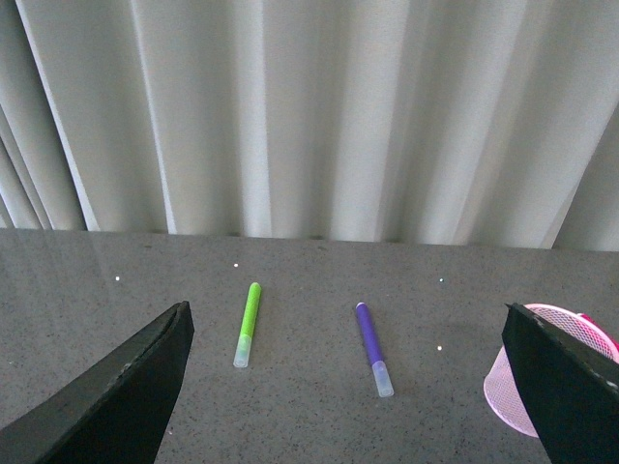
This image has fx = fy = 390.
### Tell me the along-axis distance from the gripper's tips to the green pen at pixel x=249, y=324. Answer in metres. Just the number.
0.276

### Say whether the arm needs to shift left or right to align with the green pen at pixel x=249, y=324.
left

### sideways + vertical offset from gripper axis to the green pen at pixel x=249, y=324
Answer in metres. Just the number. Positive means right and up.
-0.081, -0.257

